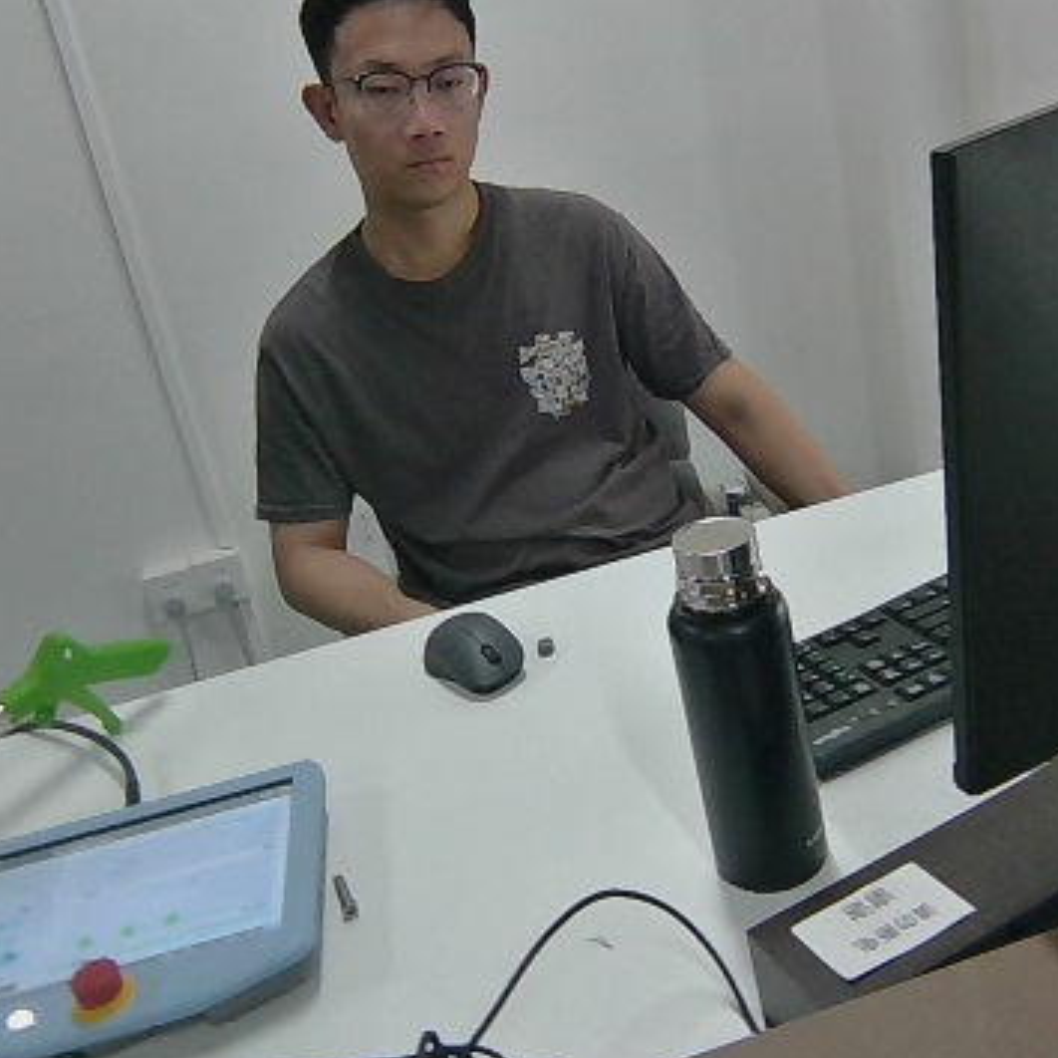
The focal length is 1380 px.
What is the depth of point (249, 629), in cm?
247.8
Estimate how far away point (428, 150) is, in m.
1.430
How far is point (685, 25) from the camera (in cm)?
235.9
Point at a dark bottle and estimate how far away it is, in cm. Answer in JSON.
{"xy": [727, 608], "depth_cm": 77.1}
